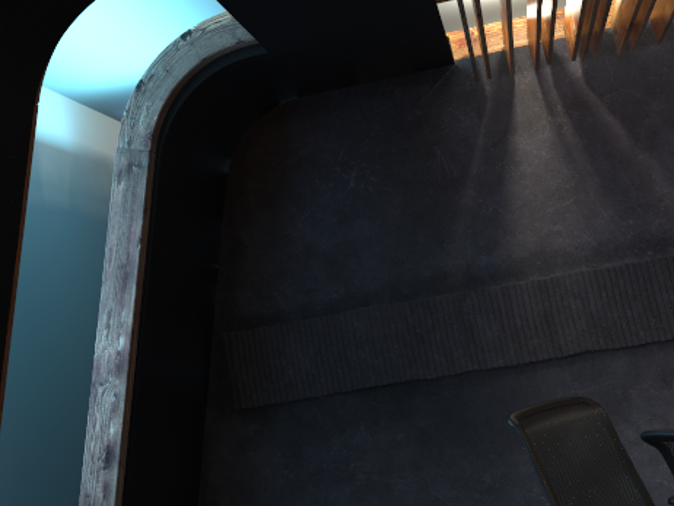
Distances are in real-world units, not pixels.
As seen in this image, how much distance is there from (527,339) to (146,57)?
293 centimetres

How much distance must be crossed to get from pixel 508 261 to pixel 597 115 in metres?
1.00

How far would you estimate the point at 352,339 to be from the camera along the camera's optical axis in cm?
784

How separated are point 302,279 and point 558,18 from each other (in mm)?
2199

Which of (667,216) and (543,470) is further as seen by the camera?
(667,216)

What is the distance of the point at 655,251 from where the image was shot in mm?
7647

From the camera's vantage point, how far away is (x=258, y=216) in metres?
7.97

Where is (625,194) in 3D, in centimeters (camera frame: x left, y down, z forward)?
(-165, -36, 768)

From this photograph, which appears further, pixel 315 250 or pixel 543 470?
pixel 315 250

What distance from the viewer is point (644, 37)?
25.2 feet

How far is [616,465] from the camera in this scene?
5293mm

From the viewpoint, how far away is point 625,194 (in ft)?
25.2

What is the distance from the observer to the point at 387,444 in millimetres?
7817

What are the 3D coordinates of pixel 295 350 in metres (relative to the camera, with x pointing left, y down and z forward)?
(0.26, 0.56, 7.89)

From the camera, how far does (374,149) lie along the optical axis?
789 centimetres

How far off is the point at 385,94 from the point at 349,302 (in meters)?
1.27

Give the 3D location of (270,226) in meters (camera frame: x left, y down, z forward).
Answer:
(0.41, -0.16, 7.96)

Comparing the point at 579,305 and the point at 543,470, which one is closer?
the point at 543,470

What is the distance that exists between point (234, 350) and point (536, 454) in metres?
3.23

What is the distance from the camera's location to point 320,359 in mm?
7867

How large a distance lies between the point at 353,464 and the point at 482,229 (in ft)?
5.08
